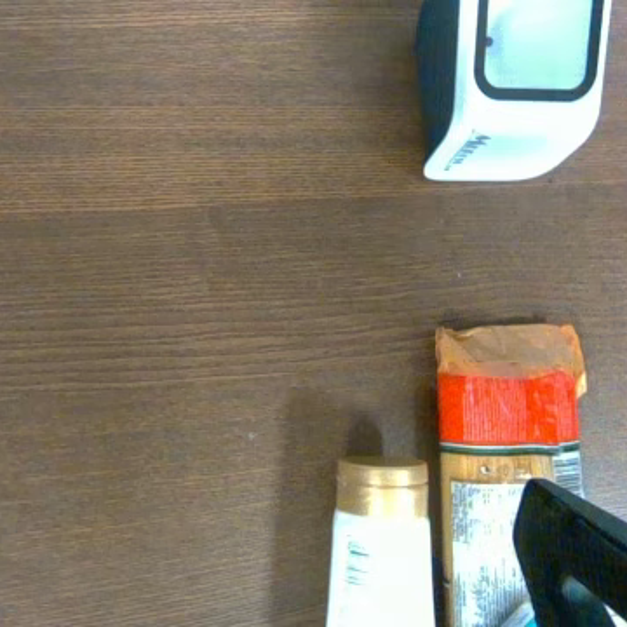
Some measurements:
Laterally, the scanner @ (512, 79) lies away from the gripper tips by 14.8cm right.
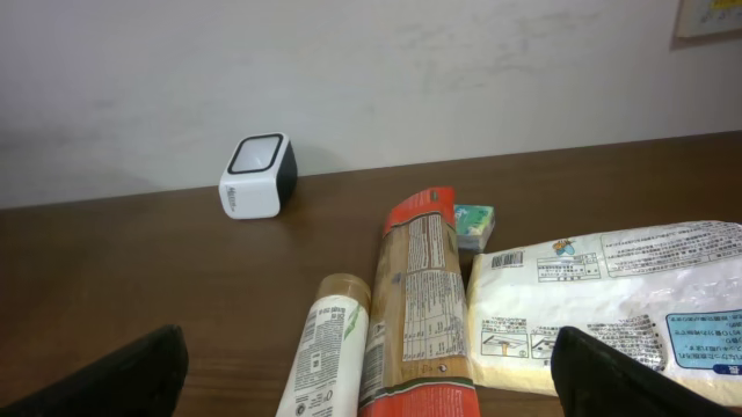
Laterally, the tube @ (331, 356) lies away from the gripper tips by 2.5cm left.
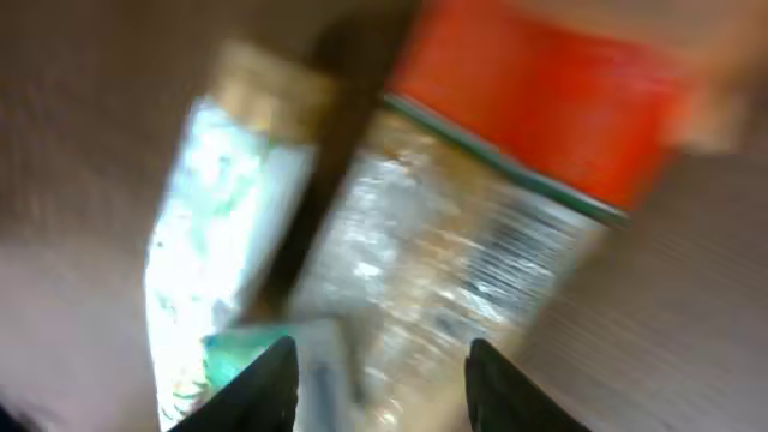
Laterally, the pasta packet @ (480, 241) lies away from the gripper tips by 3.3cm right.
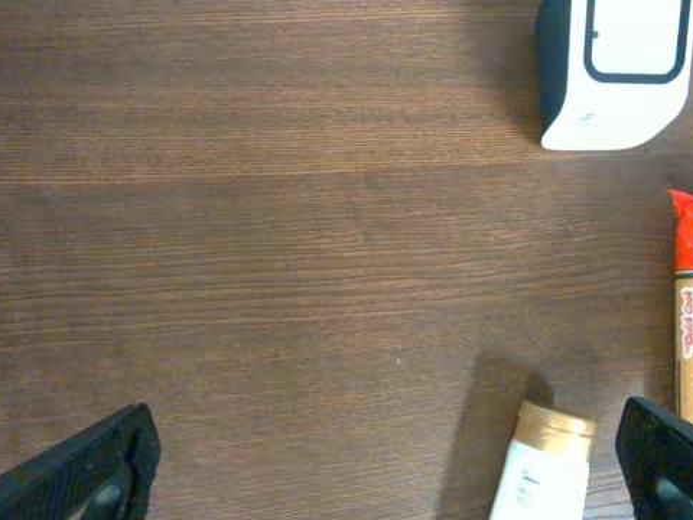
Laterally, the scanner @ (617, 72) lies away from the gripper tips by 14.9cm right.
